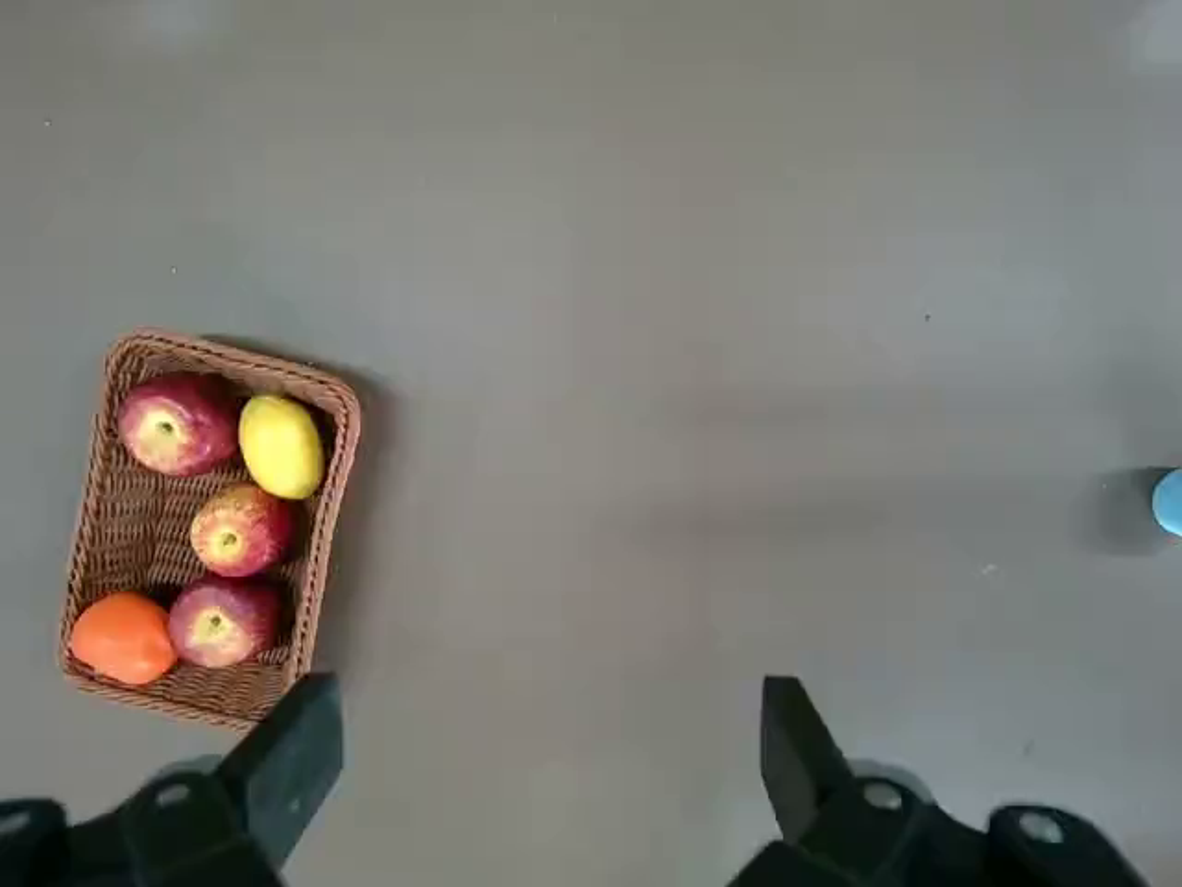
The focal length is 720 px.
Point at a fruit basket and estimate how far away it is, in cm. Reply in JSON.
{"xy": [137, 509], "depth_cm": 58.0}
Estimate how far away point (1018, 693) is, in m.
0.635
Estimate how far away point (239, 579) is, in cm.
57.0
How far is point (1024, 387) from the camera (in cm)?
60.1
